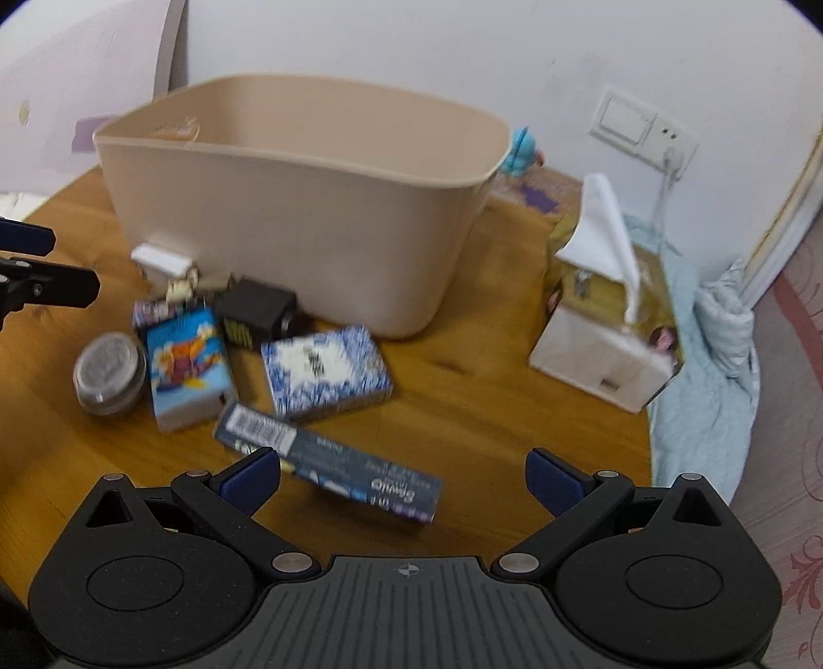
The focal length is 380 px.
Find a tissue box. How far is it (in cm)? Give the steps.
Location: (327, 372)
Edges: (269, 385), (383, 361)
Size in the image = sqrt((383 - 269)**2 + (385 - 361)**2) = 116 px
Real size ~ 6.3 cm
Depth = focal length * real size / size in the image = 380 * 6.3 / 116 = 20.6 cm
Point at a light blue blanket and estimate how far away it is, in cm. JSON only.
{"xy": [701, 419], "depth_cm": 36.2}
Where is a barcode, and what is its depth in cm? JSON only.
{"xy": [247, 423], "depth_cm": 17.3}
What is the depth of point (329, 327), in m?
0.25
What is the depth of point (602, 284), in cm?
22.3
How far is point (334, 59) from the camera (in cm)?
49.0
